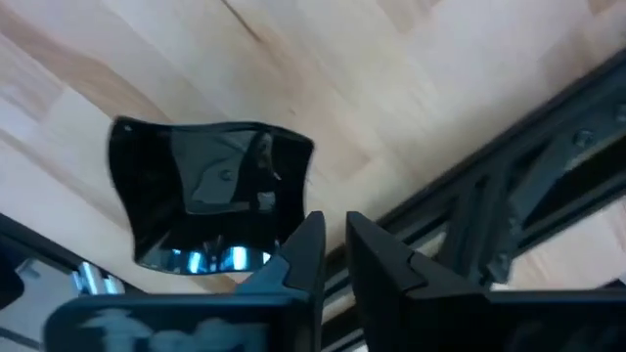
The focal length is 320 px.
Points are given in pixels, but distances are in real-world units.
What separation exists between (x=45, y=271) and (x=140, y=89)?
0.15 m

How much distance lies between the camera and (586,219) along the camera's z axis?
0.682 feet

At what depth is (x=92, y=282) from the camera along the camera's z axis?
0.696 feet

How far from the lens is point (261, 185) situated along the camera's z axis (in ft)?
0.60

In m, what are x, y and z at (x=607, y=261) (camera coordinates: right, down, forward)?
(0.218, 0.064, 0.232)

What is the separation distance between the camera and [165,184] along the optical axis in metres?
0.18

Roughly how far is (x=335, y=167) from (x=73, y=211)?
161mm

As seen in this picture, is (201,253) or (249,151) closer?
(249,151)

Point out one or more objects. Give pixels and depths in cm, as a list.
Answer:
- dark frame rail (489,211): 16.2 cm
- corner plate (201,199): 18.6 cm

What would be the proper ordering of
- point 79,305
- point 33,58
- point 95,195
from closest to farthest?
point 79,305 → point 33,58 → point 95,195

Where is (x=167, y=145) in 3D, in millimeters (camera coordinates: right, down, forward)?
(-74, -15, 165)

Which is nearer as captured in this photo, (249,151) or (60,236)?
(249,151)

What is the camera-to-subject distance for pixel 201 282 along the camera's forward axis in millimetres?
227

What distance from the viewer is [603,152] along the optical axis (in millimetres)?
168

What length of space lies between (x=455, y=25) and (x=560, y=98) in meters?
0.07

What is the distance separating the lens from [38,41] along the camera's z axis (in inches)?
5.71

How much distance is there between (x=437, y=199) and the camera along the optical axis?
7.31 inches

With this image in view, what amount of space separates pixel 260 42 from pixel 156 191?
97mm
